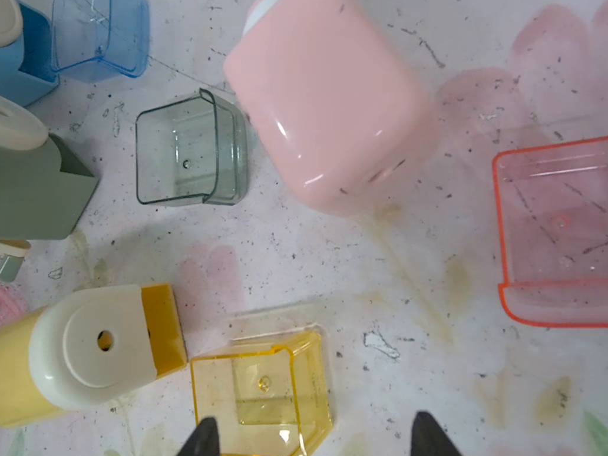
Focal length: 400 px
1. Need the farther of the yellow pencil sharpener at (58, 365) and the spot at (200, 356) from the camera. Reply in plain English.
Between the yellow pencil sharpener at (58, 365) and the spot at (200, 356), the object deeper in the scene is the spot at (200, 356).
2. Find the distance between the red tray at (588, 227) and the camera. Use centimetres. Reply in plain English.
The red tray at (588, 227) has a depth from the camera of 16.1 centimetres.
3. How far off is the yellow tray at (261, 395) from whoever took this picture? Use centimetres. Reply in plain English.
The depth of the yellow tray at (261, 395) is 21.7 centimetres.
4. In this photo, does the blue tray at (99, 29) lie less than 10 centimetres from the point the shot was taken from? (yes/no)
No.
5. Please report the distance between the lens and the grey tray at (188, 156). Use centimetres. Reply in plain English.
The estimated depth of the grey tray at (188, 156) from the camera is 24.5 centimetres.
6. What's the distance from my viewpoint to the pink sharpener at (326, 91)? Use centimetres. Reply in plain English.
Along the camera's viewing axis, the pink sharpener at (326, 91) is 12.5 centimetres out.
